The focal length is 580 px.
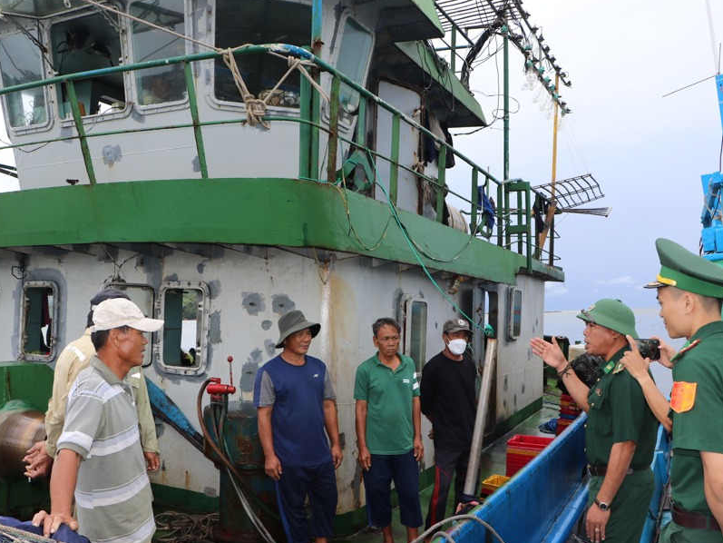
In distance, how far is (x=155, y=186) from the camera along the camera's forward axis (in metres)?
4.91

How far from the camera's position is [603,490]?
323 cm

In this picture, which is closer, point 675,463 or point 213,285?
point 675,463

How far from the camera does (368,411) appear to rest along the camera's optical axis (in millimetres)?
4767

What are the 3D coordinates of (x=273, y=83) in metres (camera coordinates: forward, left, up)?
(6.04, 0.91, 1.94)

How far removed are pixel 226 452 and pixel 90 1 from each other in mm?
3911

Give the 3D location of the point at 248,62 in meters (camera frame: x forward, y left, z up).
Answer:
(5.90, 1.14, 2.10)

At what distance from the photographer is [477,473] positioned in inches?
192

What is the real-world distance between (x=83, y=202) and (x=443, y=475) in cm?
397

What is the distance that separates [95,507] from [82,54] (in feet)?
18.6

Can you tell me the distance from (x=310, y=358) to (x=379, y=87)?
16.0ft

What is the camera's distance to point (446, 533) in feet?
9.39

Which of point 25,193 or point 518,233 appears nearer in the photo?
point 25,193

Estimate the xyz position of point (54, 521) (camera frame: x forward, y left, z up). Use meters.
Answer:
(2.18, 1.13, -0.92)

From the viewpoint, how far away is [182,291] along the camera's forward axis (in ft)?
18.3

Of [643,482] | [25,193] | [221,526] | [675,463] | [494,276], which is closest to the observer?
[675,463]

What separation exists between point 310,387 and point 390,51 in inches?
206

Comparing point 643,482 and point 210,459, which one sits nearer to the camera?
point 643,482

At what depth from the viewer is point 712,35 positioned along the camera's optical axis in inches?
314

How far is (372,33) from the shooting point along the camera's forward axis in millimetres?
6636

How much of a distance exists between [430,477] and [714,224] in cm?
457

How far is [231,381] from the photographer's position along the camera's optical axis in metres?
5.20

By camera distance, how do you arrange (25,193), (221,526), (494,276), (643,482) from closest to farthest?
(643,482) < (221,526) < (25,193) < (494,276)
